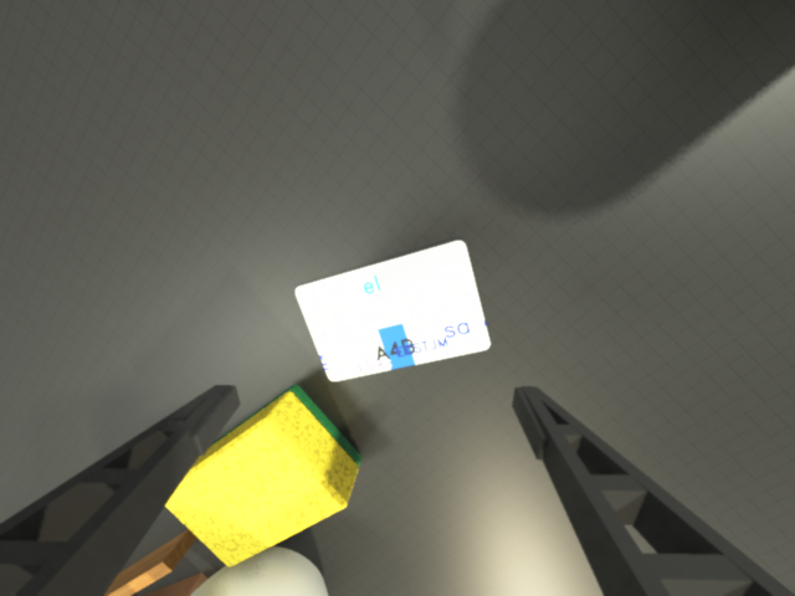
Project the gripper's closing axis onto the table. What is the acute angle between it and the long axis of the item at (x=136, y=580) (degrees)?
38 degrees
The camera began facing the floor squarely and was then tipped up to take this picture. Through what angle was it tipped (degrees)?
17 degrees
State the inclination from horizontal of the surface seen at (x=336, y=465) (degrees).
90 degrees
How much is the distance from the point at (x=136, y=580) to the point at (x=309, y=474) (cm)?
18 cm
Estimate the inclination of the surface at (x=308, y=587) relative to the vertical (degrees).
28 degrees
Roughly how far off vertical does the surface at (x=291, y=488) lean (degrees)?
90 degrees
